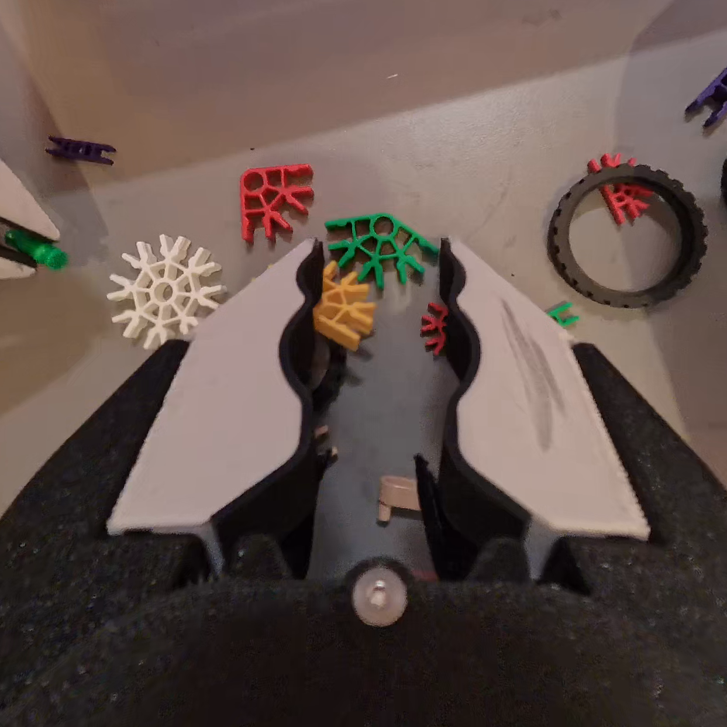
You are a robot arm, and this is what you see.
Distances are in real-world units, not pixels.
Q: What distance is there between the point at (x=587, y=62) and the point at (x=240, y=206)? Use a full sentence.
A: The estimated distance from the point at (x=240, y=206) to the point at (x=587, y=62) is 127 mm.
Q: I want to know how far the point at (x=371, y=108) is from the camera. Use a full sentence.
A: The point at (x=371, y=108) is at a depth of 150 mm.
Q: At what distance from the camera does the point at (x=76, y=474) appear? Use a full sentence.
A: Measured from the camera, the point at (x=76, y=474) is 73 mm away.
